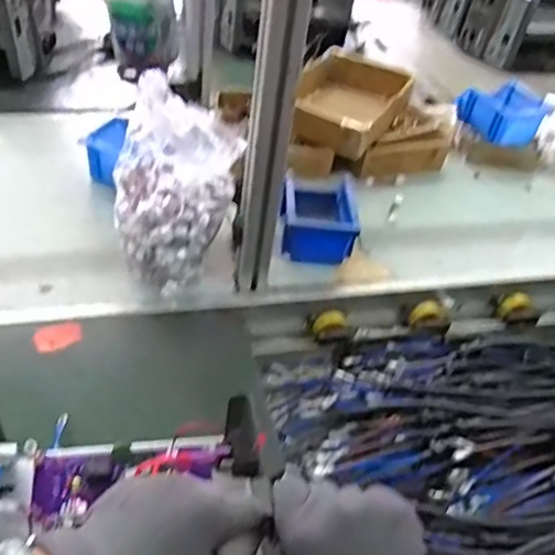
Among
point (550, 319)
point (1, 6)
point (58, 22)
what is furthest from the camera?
point (58, 22)

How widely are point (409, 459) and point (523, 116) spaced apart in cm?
73.6

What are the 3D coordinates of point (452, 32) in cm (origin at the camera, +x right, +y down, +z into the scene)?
(43.1, -60.3, 164.7)

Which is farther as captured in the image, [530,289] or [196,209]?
[530,289]

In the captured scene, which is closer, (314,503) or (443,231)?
(314,503)

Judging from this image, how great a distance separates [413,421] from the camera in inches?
29.68

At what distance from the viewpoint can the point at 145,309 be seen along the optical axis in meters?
0.807

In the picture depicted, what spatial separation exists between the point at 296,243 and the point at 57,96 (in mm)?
652

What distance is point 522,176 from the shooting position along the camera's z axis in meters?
1.193

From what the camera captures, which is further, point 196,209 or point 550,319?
point 550,319

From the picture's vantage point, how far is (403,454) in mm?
720

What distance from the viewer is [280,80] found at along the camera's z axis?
668 mm

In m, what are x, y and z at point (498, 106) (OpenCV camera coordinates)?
(0.401, -0.308, 1.198)

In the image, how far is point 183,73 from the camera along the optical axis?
43.81 inches

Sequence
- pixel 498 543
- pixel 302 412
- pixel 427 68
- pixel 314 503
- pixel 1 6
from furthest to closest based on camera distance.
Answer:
1. pixel 427 68
2. pixel 1 6
3. pixel 302 412
4. pixel 498 543
5. pixel 314 503

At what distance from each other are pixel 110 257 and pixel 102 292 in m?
0.067

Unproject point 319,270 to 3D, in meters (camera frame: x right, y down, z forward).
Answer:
(0.059, -0.008, 0.890)

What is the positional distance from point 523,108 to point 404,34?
65.4 centimetres

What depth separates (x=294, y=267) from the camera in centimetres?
87.9

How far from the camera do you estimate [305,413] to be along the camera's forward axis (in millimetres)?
772

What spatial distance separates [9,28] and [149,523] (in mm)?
1111

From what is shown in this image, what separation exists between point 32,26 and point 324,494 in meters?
1.157

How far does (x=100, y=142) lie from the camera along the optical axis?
981mm
